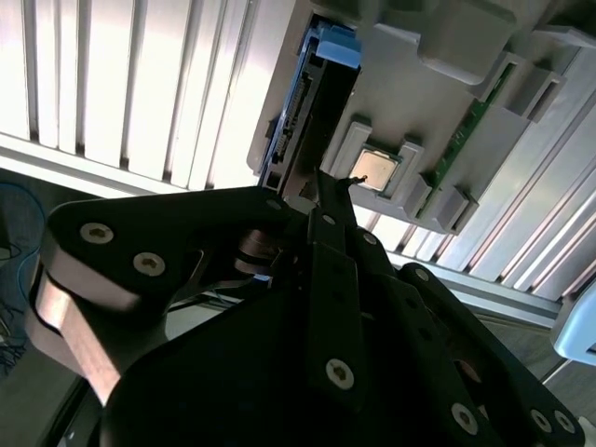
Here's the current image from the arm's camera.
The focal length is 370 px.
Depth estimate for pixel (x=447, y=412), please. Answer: Pixel (x=447, y=412) sits about 66 mm away.
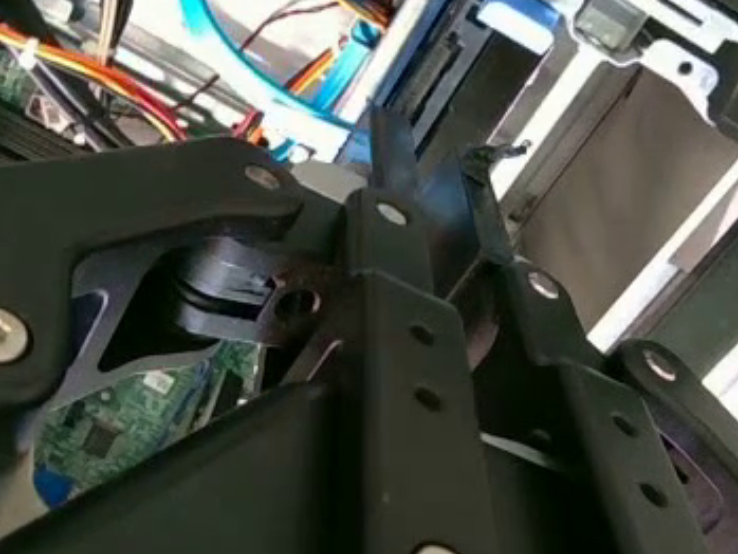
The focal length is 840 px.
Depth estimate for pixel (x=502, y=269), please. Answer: Pixel (x=502, y=269) sits about 126 mm away.
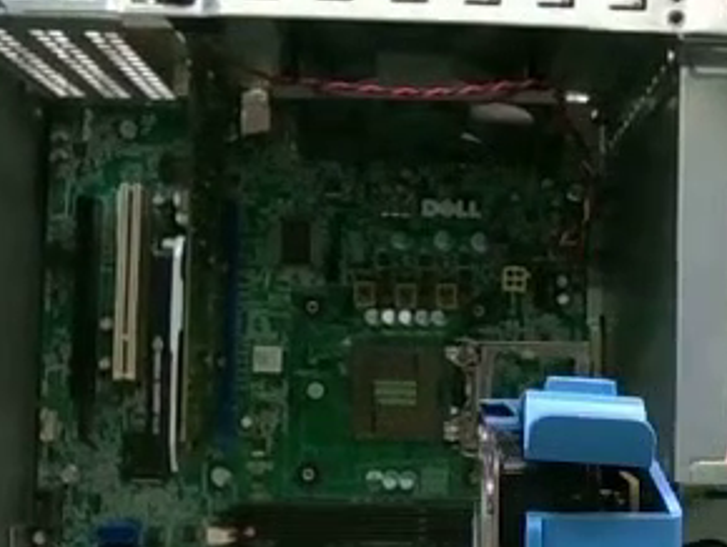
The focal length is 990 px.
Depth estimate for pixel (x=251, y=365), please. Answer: Pixel (x=251, y=365) sits about 452 mm away.
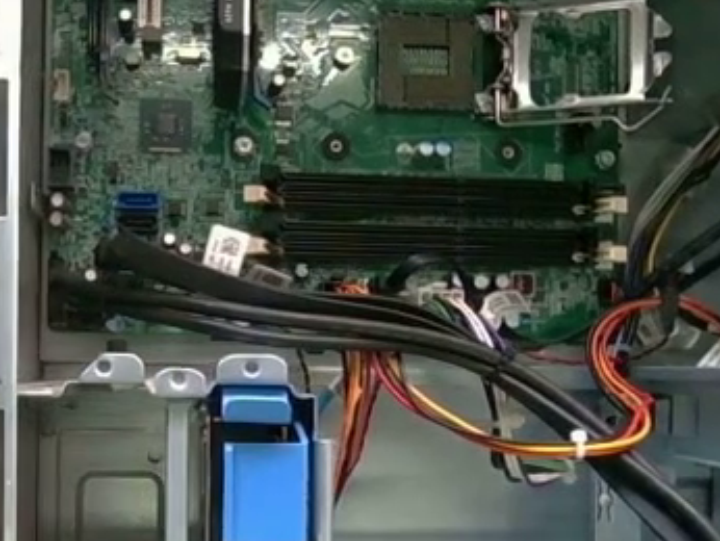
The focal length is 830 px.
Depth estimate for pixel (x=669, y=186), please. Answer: Pixel (x=669, y=186) sits about 374 mm away.
